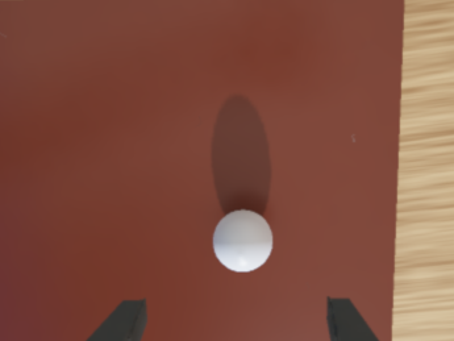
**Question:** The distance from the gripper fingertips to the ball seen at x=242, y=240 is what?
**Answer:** 6.7in.

